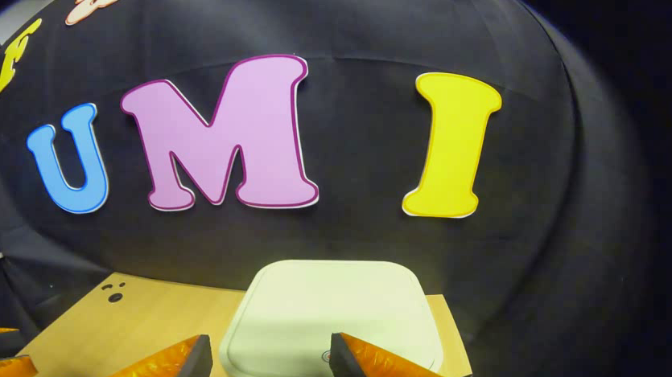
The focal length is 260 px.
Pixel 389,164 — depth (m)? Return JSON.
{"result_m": 0.428}

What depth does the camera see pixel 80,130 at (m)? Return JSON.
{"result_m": 0.339}

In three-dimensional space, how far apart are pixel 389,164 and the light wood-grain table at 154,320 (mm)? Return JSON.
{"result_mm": 672}

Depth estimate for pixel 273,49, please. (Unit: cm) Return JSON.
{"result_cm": 33.9}

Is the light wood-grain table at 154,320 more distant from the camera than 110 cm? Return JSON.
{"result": false}

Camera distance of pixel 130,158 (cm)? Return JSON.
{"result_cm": 39.2}

